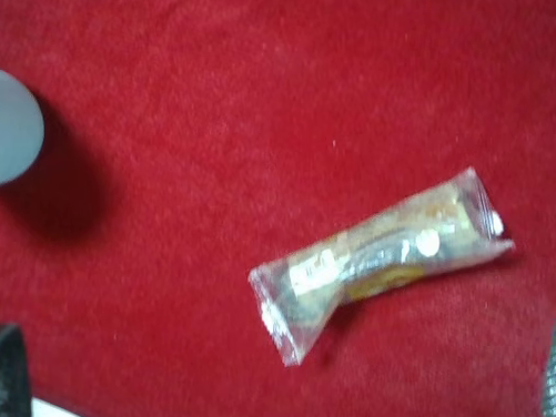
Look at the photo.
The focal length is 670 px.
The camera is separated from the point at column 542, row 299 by 14.3 in.
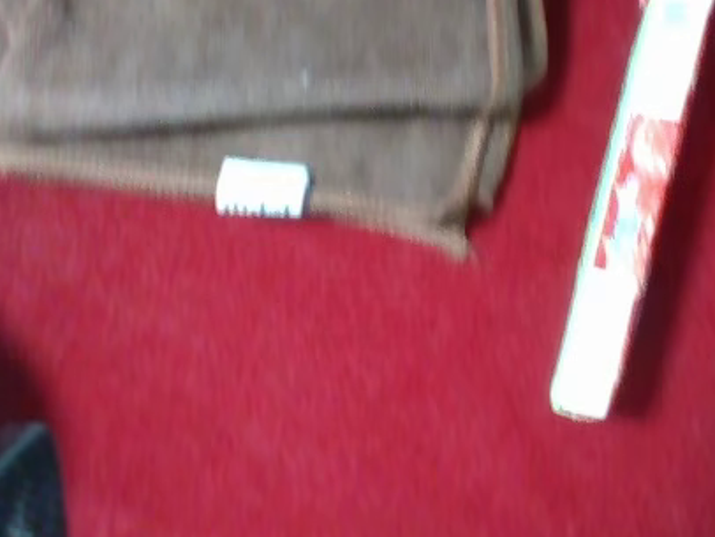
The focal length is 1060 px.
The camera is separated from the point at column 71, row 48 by 12.5 in.
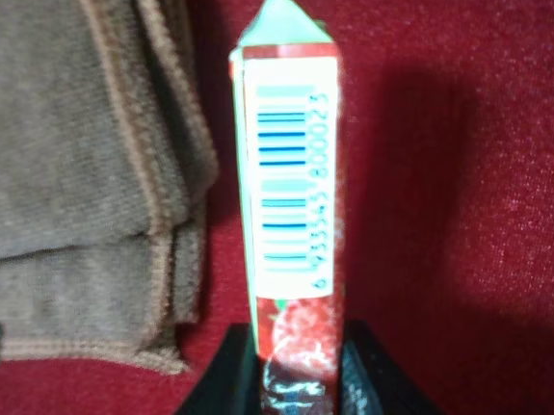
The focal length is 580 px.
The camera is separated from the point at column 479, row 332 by 5.9 in.
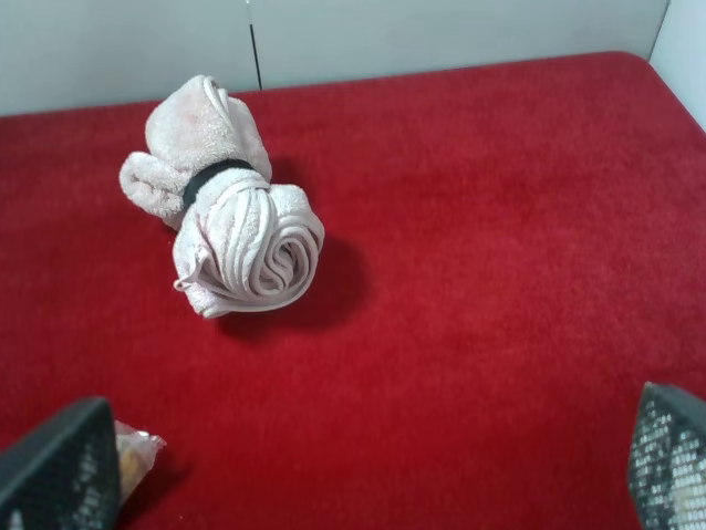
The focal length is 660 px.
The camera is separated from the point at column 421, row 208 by 21.0 in.
